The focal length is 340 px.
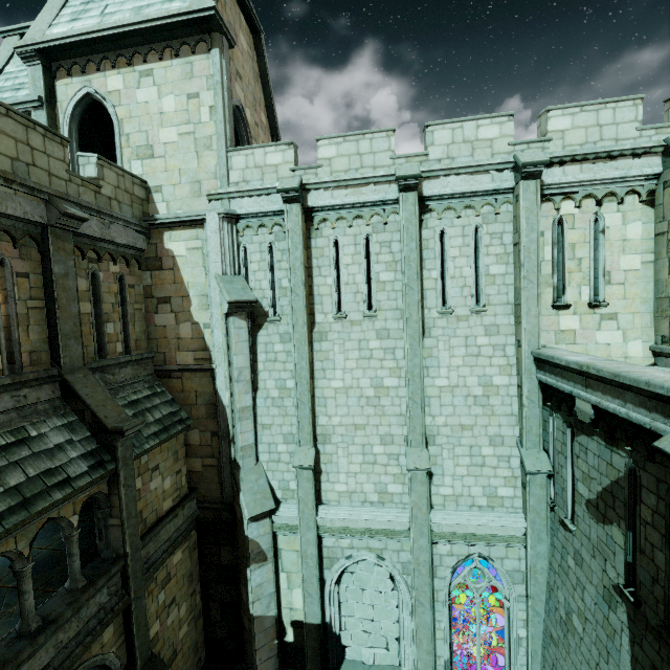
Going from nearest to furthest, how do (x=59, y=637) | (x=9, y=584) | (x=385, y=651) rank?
(x=59, y=637)
(x=9, y=584)
(x=385, y=651)

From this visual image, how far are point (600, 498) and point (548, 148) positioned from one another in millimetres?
8875

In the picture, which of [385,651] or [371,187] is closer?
[371,187]

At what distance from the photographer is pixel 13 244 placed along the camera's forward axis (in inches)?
285

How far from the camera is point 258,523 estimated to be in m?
10.3

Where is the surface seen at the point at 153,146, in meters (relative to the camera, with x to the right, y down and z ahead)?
(-5.93, -6.17, 10.94)

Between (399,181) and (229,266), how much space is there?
18.8 feet

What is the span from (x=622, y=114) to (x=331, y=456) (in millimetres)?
12555

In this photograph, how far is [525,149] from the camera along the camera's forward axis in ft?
30.5

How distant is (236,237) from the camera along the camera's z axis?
10812 mm

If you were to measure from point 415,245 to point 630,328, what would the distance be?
646cm

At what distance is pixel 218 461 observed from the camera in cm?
1136

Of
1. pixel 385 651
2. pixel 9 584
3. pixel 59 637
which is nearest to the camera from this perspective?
pixel 59 637

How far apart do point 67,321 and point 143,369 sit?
3128 mm

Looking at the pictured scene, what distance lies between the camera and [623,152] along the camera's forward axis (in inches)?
349

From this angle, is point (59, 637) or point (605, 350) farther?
point (605, 350)

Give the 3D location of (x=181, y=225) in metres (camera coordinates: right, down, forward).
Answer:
(-5.02, -3.58, 10.96)

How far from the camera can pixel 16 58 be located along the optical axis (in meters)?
12.9

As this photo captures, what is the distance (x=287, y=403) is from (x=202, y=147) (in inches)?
341

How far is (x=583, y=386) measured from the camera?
713cm

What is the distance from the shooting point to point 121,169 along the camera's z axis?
32.7 ft

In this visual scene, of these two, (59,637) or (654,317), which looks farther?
(654,317)

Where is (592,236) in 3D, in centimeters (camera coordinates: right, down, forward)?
(720, -277, 938)
